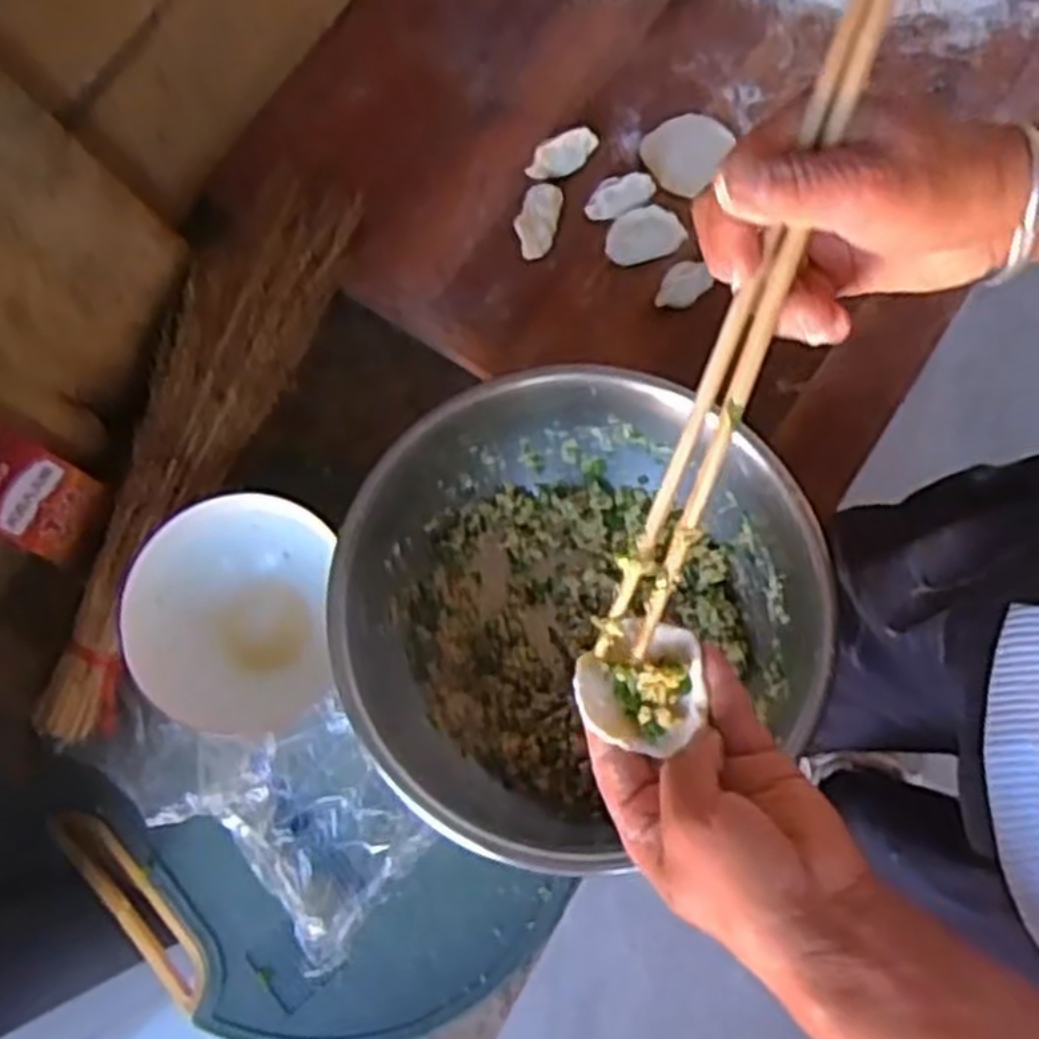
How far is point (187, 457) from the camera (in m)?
0.609
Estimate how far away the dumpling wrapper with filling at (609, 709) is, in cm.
42.5
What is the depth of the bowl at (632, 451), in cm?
58.3
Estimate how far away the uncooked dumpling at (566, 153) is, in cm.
67.5
